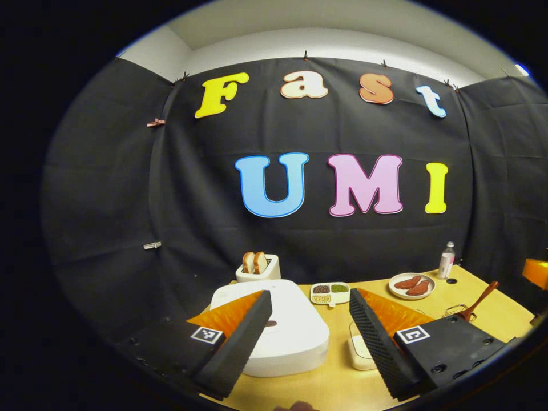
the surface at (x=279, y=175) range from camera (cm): 78.7
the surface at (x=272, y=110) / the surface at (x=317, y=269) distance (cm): 87.1
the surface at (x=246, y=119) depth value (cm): 78.8
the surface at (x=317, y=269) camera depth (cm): 76.8
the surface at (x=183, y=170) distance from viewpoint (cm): 82.3
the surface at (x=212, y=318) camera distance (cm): 8.4
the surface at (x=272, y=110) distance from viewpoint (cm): 76.1
